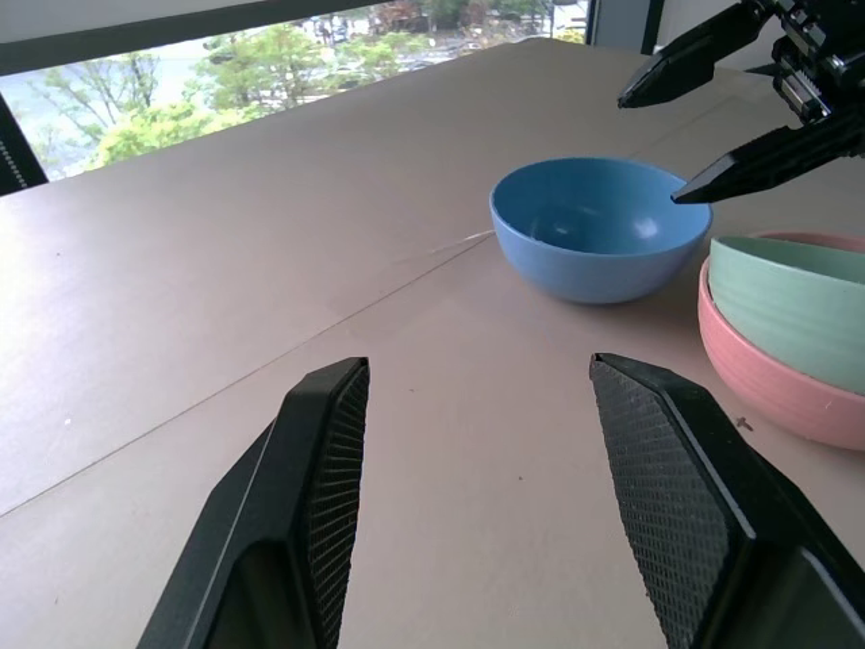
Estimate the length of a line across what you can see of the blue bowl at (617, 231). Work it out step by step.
True span ≈ 11.9 cm
Opposite edges: (496, 231), (707, 231)
Span in the image = 707 - 496 = 211 px
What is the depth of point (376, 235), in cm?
41.7
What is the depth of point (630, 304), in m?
0.34
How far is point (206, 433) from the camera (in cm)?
27.7
